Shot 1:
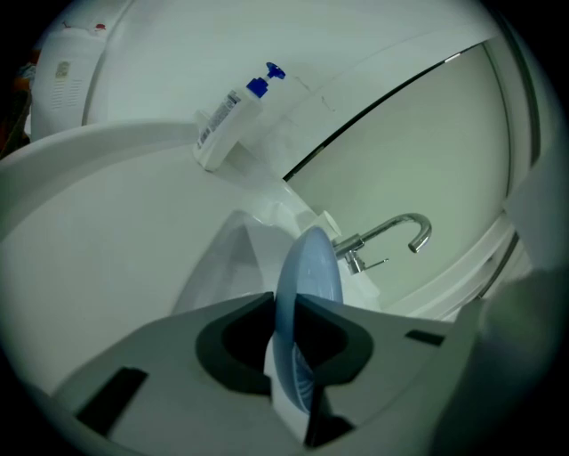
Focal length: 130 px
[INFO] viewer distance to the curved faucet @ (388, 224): 30 cm
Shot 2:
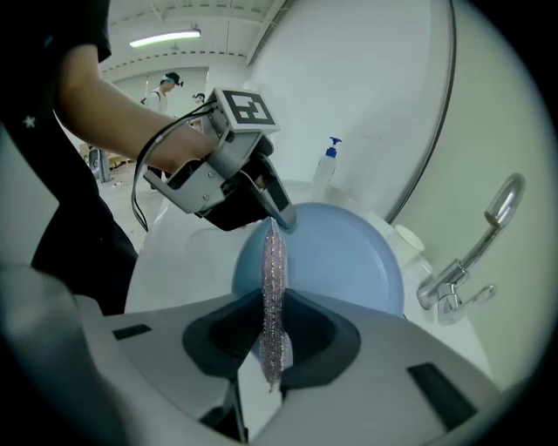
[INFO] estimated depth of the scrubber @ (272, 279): 10 cm
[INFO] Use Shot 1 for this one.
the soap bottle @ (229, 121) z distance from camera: 16 cm
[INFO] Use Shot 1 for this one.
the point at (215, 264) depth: 15 cm
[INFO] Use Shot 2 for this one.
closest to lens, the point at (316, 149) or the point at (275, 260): The point at (275, 260)
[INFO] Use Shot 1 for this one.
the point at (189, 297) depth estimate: 10 cm
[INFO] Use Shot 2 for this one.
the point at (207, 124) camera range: 14 cm
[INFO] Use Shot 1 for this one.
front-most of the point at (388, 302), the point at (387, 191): The point at (387, 191)
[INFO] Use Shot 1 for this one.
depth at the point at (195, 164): 19 cm
